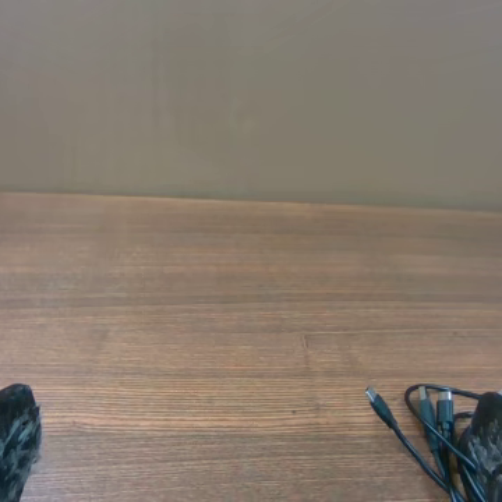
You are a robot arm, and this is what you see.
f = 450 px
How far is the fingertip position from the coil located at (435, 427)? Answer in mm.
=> 260
